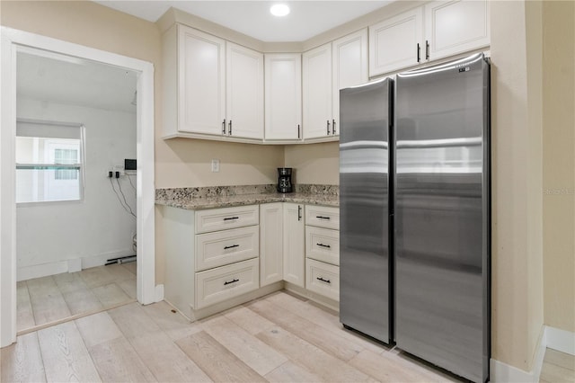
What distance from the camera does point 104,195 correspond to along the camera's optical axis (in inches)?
159

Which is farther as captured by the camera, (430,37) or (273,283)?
(273,283)

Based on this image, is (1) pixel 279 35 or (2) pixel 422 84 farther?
(1) pixel 279 35

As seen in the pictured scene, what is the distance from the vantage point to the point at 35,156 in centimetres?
368

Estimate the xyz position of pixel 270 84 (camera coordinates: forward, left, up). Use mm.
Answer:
(3057, 168, 1083)

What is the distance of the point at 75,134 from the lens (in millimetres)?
3852

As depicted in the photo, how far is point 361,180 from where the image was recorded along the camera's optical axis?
197 centimetres

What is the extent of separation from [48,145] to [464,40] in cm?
449

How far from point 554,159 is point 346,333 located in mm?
1765

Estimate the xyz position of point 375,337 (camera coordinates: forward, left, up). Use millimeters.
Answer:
(1968, -575, -948)

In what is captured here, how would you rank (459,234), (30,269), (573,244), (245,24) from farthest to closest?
(30,269) > (245,24) > (573,244) > (459,234)

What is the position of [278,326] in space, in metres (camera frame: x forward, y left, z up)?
(2.23, 0.06, -1.00)

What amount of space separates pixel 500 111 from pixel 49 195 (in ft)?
15.0

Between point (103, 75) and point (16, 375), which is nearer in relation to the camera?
point (16, 375)

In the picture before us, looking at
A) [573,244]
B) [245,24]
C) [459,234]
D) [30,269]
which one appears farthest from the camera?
[30,269]

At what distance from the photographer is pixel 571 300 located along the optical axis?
1.90 metres

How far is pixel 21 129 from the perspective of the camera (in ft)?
11.6

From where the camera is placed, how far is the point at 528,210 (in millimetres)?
1506

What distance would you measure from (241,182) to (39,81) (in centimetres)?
227

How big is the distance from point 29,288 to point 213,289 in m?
2.13

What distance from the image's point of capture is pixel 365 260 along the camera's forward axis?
6.51 ft

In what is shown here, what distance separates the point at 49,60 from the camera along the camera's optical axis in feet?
8.90

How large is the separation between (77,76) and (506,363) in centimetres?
405
